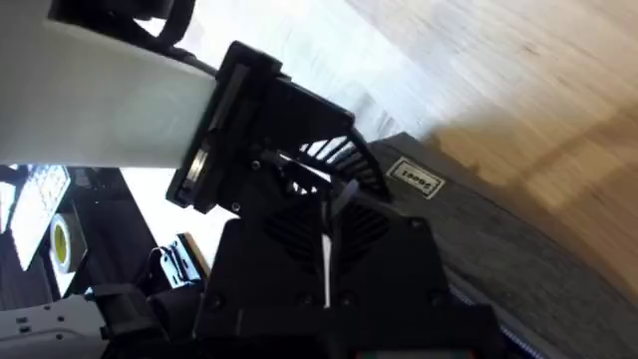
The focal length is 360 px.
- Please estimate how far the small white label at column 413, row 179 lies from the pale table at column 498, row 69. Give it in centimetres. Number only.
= 11.0
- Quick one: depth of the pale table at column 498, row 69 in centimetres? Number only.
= 26.7
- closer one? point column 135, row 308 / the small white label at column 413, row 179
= small white label at column 413, row 179
